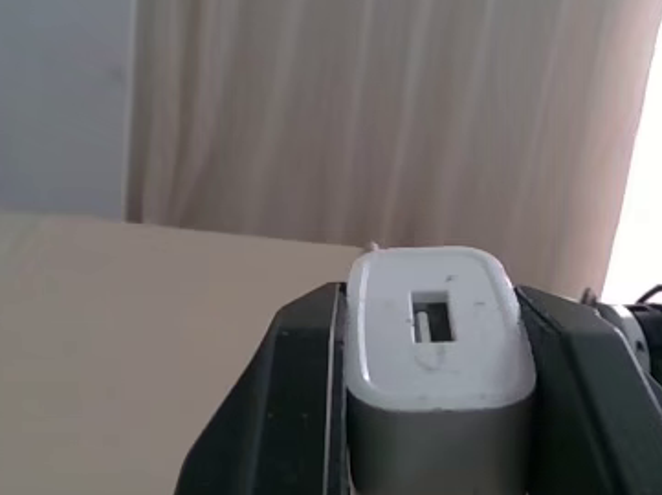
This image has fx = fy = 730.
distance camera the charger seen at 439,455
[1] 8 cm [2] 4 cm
[1]
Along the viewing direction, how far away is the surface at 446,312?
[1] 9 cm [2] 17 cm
[1]
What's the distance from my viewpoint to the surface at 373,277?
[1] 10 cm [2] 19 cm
[1]
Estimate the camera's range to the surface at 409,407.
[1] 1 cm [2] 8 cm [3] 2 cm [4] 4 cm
[2]
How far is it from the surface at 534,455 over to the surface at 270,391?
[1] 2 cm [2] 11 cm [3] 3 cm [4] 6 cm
[3]
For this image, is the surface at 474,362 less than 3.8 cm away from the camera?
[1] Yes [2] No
[2]
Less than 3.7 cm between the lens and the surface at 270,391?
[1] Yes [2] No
[2]
